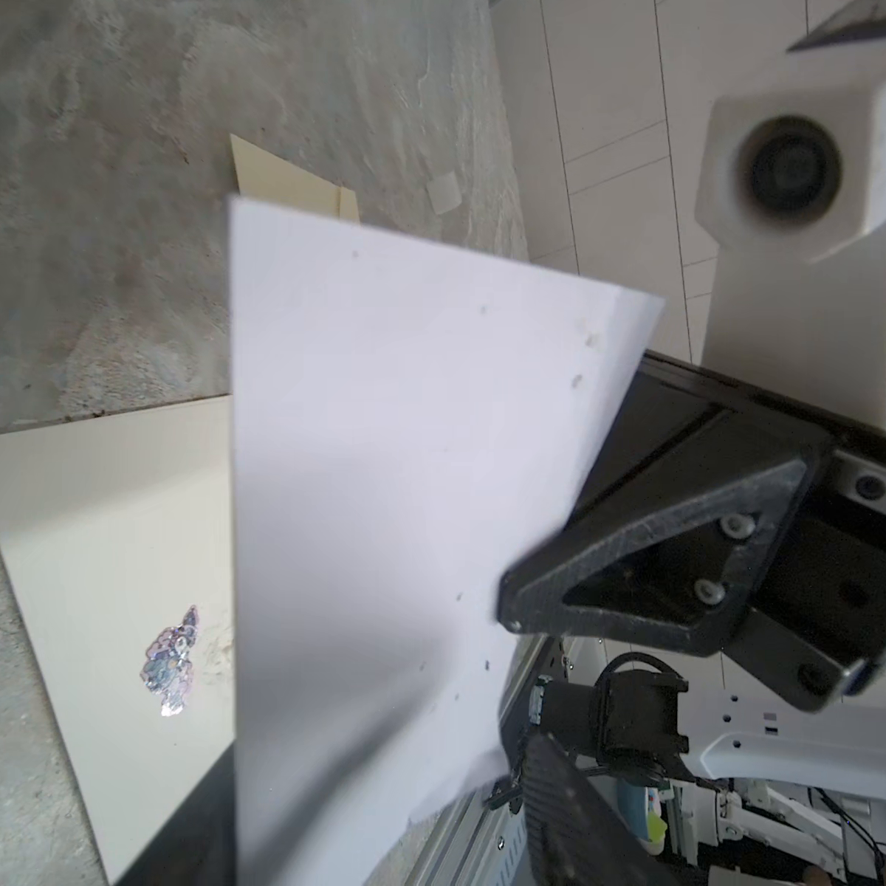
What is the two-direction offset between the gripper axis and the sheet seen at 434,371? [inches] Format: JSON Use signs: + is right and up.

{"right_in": 0.2, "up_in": 2.7}

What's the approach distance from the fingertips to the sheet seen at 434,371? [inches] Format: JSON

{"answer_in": 0.2}

